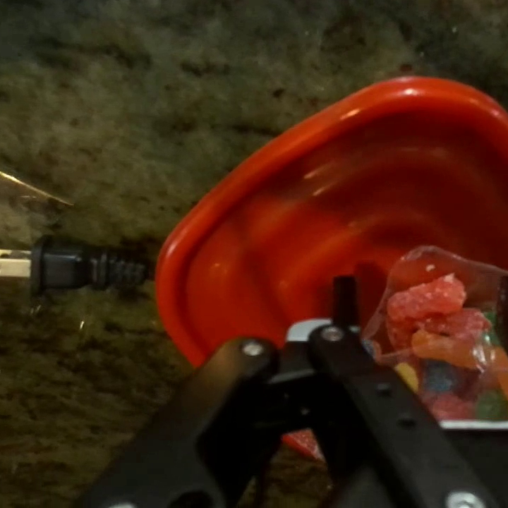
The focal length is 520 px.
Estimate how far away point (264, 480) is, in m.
0.266
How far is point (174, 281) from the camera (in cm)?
19.1
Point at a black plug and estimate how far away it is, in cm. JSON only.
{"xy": [63, 265], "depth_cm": 18.1}
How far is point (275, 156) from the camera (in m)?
0.169
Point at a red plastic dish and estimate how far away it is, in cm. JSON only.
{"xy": [410, 168], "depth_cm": 17.6}
